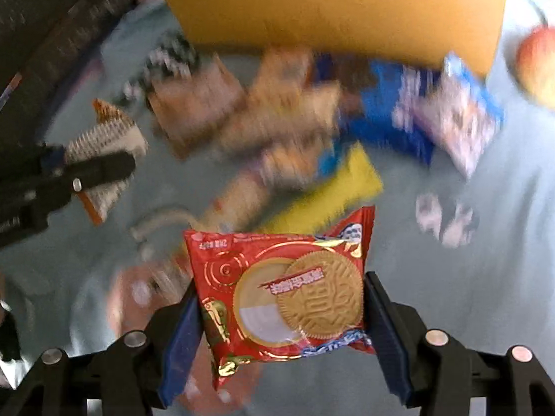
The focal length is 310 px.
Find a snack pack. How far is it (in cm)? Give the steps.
Pixel: (275, 297)
Endpoints: (201, 309), (362, 277)
Size in pixels = √((362 − 201)² + (309 − 277)²) = 164 px
Actual size ≈ 5.5 cm
Distance from the camera = focal length × actual size / size in pixels = 310 × 5.5 / 164 = 10.4 cm
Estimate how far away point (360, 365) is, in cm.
17.0
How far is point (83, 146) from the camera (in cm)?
15.3
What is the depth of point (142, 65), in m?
0.362
